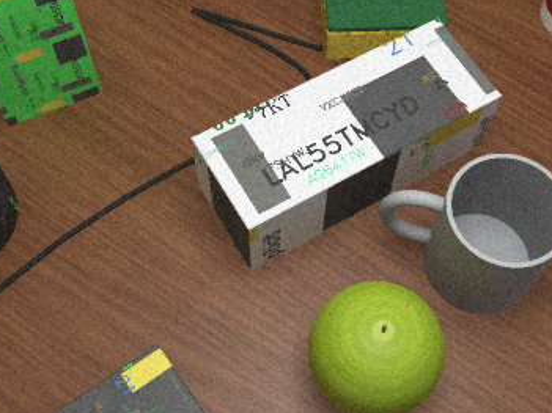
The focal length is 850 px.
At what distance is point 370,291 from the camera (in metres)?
0.486

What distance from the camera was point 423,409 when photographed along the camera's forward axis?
524mm

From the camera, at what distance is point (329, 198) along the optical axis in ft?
1.736

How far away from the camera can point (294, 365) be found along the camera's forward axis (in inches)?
21.09

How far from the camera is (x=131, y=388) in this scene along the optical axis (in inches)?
19.76

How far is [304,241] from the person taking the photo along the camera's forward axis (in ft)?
1.867

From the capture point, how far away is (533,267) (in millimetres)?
479

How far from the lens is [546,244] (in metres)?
0.525

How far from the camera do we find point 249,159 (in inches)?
20.49
